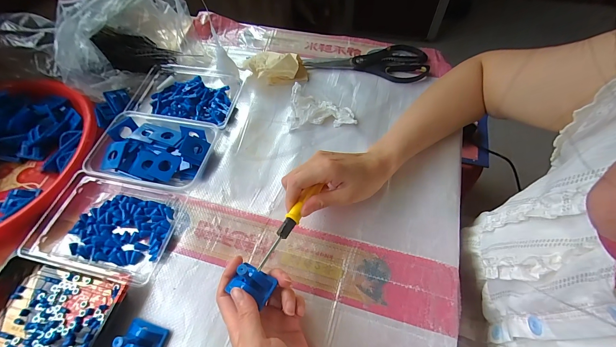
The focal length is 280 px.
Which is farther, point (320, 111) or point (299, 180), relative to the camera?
point (320, 111)

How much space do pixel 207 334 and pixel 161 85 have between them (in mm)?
410

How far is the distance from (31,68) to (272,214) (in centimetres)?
50.1

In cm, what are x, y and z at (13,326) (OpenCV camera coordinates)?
(-33.5, 17.4, 31.4)

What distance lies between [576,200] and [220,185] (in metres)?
0.387

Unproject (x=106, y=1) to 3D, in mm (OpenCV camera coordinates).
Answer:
(-344, -294, 472)

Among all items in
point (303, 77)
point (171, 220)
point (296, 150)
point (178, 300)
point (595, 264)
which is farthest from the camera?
point (303, 77)

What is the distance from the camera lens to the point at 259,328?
0.790 ft

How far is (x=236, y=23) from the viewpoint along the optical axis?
587mm

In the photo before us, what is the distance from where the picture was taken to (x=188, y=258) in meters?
0.347

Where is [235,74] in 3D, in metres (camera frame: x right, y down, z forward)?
(-0.128, -0.174, 0.489)

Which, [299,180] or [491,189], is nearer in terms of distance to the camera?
[299,180]

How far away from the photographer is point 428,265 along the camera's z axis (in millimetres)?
326

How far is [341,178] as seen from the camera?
12.48 inches

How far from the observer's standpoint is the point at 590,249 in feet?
0.670

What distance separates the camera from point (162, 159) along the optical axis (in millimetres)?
399

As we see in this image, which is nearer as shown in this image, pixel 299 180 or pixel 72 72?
pixel 299 180

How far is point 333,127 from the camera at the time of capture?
441 mm

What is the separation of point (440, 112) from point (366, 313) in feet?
0.930

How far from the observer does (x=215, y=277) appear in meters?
0.332

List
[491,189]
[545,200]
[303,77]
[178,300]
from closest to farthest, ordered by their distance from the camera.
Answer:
1. [545,200]
2. [178,300]
3. [303,77]
4. [491,189]

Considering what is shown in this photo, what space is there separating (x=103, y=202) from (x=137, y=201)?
48 millimetres

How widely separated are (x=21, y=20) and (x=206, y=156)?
375 millimetres
